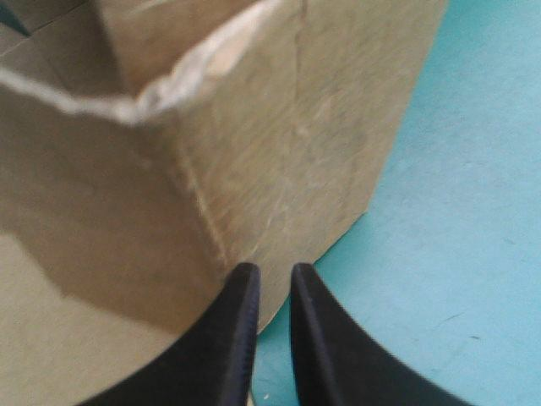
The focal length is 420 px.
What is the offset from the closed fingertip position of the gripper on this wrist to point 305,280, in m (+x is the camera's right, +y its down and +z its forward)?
(0.008, -0.008, -0.017)

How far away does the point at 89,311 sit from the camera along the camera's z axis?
240mm

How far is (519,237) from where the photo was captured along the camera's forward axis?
8.89 inches

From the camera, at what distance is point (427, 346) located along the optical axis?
211 mm

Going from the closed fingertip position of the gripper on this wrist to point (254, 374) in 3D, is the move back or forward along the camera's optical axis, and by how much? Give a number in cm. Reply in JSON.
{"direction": "forward", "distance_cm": 9.6}

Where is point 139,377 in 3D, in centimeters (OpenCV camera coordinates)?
(-2.0, 3.1, 6.6)

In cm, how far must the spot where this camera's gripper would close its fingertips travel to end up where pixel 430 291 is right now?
13.2

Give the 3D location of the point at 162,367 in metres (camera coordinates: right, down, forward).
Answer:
(-0.018, 0.030, 0.069)

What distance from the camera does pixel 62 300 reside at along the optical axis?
24.4 cm

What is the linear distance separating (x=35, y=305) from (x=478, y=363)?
0.794ft

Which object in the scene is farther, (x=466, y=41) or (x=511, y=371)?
(x=466, y=41)

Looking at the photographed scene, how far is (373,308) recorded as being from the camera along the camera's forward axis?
22.2cm

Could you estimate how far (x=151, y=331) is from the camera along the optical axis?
0.231m

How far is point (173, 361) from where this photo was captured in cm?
7.1

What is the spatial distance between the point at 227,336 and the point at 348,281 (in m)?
0.159

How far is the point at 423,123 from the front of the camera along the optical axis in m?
0.260

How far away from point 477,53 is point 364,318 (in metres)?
0.185

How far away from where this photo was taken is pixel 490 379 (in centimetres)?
20.2

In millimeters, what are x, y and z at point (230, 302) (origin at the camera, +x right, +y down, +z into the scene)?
(-9, 27, 94)

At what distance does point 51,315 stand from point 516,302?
0.826ft

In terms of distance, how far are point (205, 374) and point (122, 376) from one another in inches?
7.40

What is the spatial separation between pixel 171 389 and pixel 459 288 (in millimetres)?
196

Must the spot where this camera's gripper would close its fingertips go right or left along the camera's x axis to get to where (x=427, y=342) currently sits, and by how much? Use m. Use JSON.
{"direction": "right", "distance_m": 0.078}
